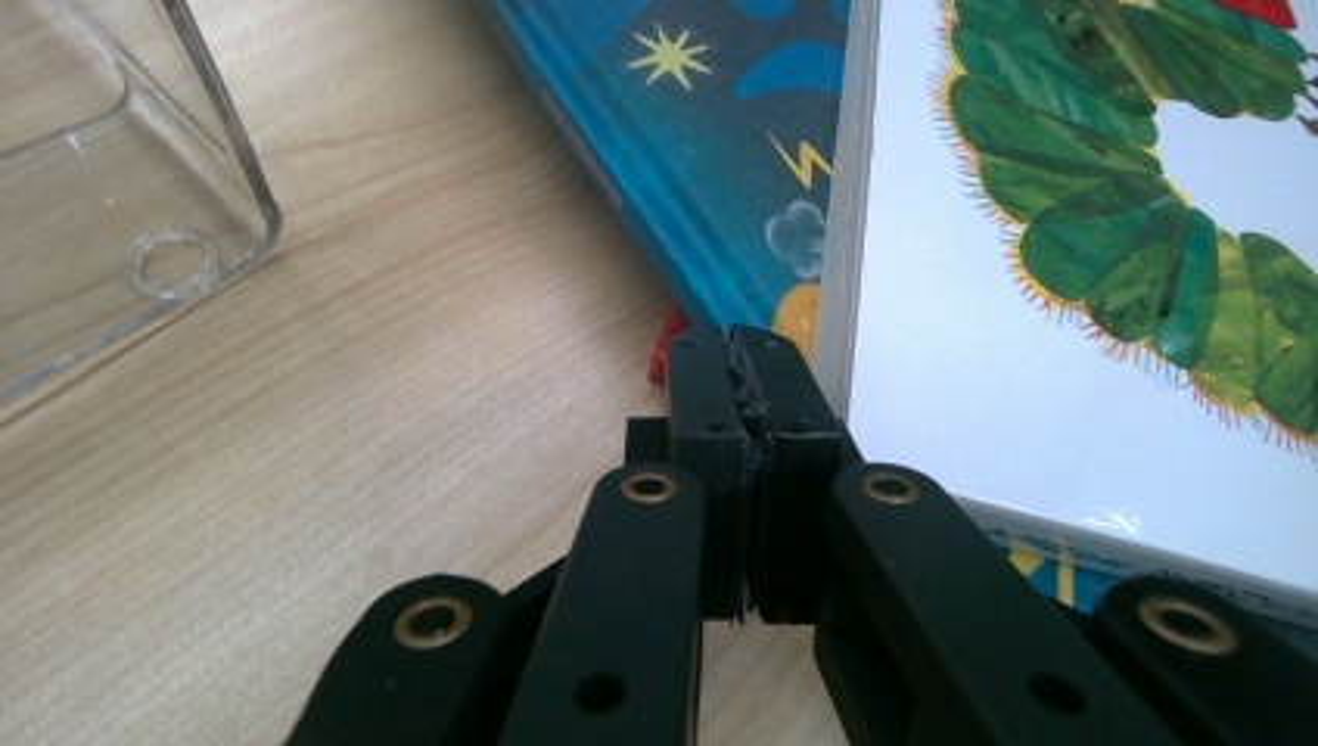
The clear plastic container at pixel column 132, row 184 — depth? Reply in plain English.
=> That's 13.2 cm.
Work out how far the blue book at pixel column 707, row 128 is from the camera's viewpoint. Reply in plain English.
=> 13.0 cm.
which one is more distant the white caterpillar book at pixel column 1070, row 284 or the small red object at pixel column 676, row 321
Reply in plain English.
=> The small red object lies farther out.
